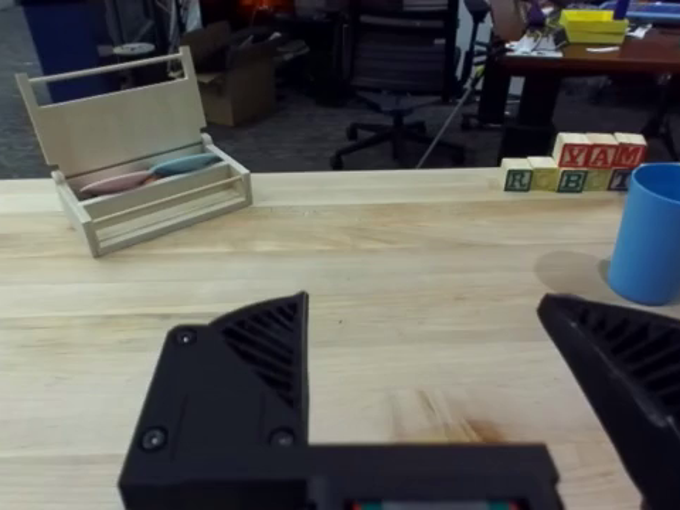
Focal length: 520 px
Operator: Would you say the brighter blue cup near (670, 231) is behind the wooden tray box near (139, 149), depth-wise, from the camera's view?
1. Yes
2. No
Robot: 2. No
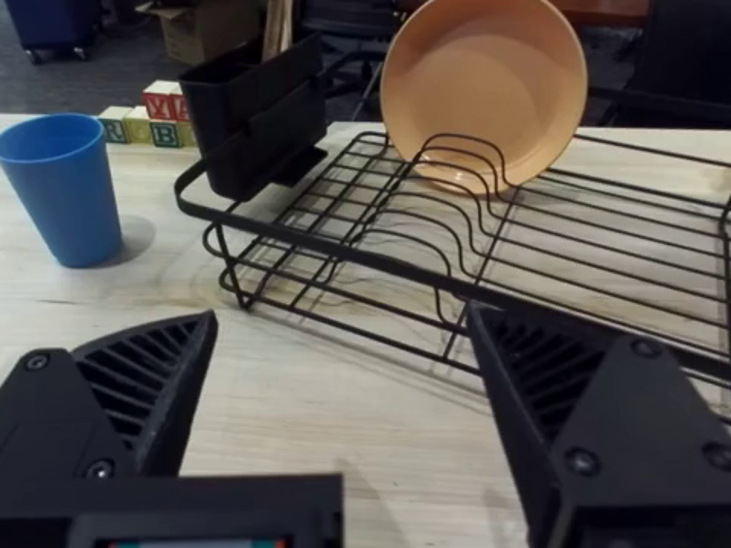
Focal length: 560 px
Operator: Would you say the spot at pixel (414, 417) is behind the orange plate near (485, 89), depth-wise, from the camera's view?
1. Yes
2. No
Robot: 2. No
